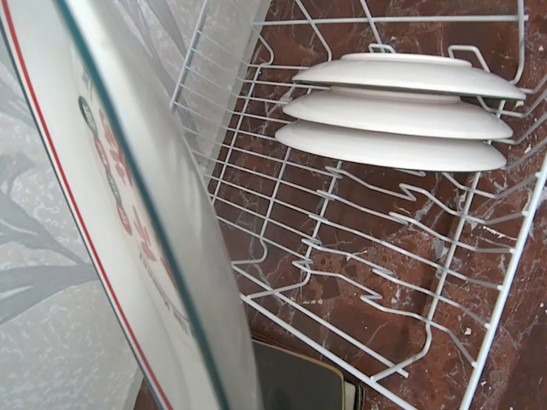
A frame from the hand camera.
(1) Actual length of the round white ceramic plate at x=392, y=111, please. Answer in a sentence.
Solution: It's 6.3 in long.
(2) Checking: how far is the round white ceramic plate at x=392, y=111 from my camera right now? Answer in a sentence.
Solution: The depth is 10.5 in.
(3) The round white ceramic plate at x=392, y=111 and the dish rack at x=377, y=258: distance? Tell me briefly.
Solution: approx 7.9 in
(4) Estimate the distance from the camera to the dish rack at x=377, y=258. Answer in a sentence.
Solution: I'd say 16.6 in.
